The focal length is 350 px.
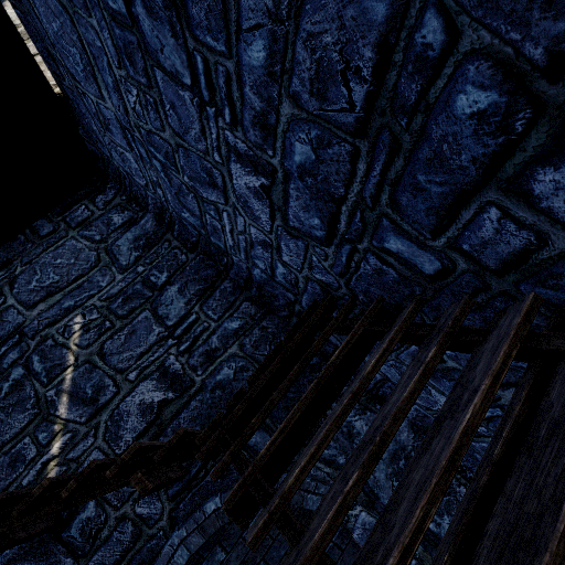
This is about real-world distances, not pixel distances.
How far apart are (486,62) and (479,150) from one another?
0.39 meters

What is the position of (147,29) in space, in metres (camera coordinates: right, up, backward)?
(-1.02, 1.92, -2.54)

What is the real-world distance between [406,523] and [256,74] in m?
2.44

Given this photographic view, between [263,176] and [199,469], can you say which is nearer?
[263,176]

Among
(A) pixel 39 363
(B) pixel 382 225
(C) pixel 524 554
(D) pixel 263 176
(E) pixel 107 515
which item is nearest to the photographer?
(C) pixel 524 554

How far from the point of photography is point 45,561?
4.23 metres

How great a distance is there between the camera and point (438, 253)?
7.47 feet

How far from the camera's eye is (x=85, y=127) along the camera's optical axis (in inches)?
213

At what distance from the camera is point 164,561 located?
4.21 metres

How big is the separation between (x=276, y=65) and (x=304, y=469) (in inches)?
91.5

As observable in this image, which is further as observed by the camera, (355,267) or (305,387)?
(305,387)

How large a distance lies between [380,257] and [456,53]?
1.55 m

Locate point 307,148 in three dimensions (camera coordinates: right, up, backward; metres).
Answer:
(0.17, 0.92, -2.36)

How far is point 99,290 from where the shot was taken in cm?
553

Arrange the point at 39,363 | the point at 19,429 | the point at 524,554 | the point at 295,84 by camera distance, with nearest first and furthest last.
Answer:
the point at 524,554 < the point at 295,84 < the point at 19,429 < the point at 39,363

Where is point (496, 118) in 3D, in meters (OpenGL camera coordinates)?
(0.90, 0.69, -1.45)

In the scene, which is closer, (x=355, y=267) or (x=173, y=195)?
(x=355, y=267)

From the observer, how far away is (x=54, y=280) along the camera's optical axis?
18.3 feet

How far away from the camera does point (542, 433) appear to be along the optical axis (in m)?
1.45

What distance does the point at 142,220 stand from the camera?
603 centimetres

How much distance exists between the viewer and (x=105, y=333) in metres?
5.28

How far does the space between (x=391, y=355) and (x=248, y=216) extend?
219cm

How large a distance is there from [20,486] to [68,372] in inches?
54.1
